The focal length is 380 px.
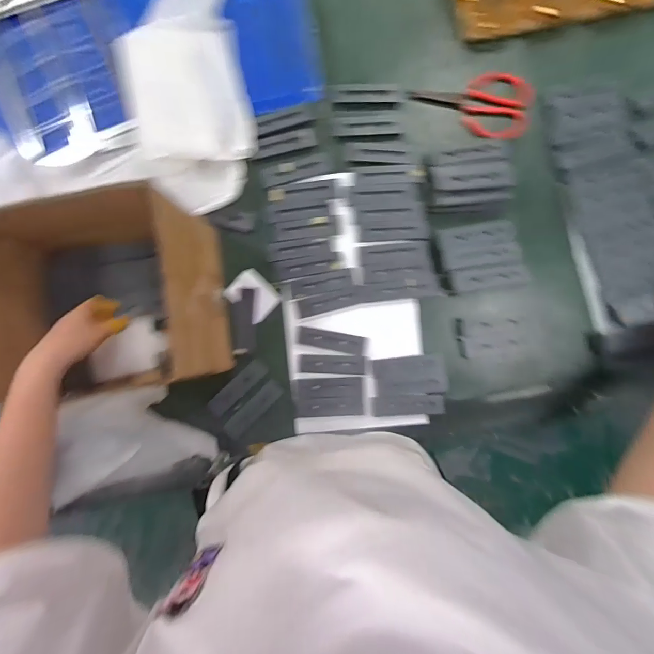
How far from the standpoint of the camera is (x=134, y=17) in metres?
0.627

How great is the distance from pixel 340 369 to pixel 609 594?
0.401 meters

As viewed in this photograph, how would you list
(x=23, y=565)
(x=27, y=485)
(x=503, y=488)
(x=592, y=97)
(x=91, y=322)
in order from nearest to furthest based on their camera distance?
(x=23, y=565)
(x=27, y=485)
(x=91, y=322)
(x=592, y=97)
(x=503, y=488)

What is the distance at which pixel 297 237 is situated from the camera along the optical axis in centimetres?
62.0

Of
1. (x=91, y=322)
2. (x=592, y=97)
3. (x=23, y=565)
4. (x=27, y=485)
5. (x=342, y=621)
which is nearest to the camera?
(x=342, y=621)

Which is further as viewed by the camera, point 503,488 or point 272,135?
point 503,488

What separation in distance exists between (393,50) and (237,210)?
0.351 metres

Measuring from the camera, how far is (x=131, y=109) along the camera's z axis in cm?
61.3

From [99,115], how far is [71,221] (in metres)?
0.209

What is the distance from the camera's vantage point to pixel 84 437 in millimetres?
609

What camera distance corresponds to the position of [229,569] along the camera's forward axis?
29.0 cm

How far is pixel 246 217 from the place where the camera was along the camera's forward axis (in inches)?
23.95

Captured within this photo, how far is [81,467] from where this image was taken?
1.999 feet

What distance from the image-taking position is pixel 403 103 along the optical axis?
60.9cm

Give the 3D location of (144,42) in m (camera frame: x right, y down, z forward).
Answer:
(-0.293, -0.457, 0.618)

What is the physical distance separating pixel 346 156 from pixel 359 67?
0.145 meters

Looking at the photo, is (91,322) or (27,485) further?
(91,322)

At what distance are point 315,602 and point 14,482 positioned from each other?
12.47 inches

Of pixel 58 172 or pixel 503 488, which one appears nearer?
pixel 58 172

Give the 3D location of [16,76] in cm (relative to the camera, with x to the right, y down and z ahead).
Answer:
(-51.0, -41.2, 63.2)

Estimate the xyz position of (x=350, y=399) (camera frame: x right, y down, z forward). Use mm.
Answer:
(37, 116, 612)

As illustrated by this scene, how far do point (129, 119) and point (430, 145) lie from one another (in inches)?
18.96

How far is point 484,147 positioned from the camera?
0.575 metres
